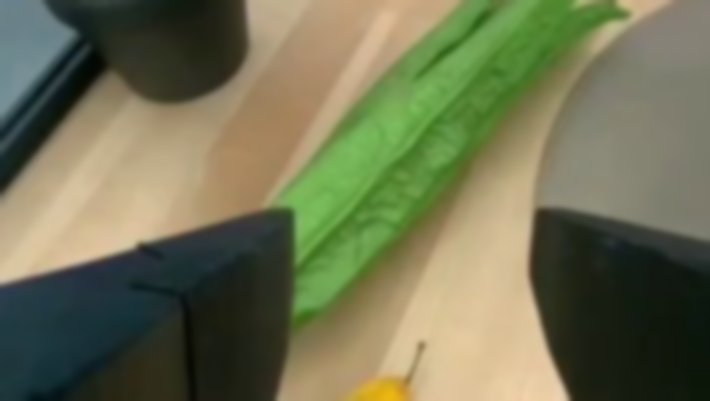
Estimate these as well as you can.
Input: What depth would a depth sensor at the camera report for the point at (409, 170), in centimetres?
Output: About 39.6 cm
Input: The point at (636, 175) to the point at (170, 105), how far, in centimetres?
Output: About 29.2 cm
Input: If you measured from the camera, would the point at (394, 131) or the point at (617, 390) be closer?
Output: The point at (617, 390)
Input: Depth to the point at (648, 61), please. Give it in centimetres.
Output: About 49.2 cm
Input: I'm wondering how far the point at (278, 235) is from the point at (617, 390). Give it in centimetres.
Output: About 4.3 cm
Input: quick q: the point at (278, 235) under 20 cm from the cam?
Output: Yes
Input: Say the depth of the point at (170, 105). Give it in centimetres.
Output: About 51.0 cm
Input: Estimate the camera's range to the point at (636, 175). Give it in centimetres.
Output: About 44.5 cm
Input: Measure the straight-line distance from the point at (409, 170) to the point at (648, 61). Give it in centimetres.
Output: About 20.0 cm
